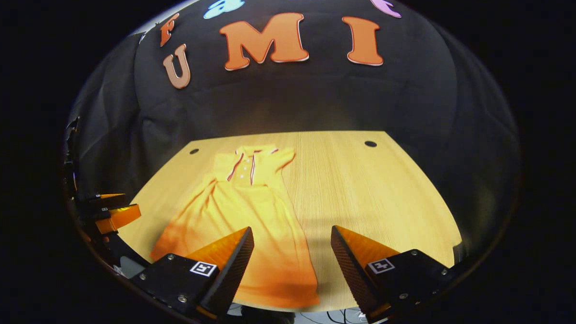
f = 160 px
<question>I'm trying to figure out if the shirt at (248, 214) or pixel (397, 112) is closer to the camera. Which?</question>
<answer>shirt at (248, 214)</answer>
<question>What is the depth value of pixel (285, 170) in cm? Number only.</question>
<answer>44.5</answer>
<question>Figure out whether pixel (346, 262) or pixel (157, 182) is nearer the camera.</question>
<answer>pixel (346, 262)</answer>
